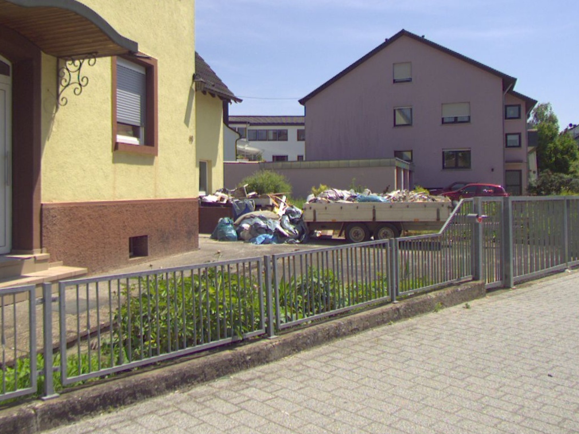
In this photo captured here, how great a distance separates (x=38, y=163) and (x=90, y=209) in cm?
116

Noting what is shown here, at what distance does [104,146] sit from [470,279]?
5235mm

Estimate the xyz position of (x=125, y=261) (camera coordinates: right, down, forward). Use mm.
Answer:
(-2482, 653, 8388)

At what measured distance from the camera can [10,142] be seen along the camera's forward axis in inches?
255

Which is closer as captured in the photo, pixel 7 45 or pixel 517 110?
pixel 7 45

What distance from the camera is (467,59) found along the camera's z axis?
37.7 metres

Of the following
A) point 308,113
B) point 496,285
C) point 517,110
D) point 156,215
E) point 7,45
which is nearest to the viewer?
point 7,45

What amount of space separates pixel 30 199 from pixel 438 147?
3465cm

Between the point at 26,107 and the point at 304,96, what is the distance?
35.0 metres

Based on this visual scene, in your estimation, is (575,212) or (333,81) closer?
(575,212)

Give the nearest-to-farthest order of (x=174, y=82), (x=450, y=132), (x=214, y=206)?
(x=174, y=82) → (x=214, y=206) → (x=450, y=132)

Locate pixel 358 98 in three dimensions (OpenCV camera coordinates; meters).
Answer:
(4.65, -7.86, 39.82)

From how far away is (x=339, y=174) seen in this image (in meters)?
30.6

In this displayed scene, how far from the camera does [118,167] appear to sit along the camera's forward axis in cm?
830

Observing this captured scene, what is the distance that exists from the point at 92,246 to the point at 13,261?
1.62 m

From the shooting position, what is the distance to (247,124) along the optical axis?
6819cm

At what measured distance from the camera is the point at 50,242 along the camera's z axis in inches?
266

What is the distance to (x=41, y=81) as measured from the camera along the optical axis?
6534 millimetres

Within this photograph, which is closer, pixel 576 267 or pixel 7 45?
pixel 7 45

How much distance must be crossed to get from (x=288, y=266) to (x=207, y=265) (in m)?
1.47

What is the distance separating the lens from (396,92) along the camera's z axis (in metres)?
39.1

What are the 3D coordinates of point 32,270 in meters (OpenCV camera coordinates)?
(-2.99, 0.61, 6.34)

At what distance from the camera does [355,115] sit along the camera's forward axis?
40.0 m
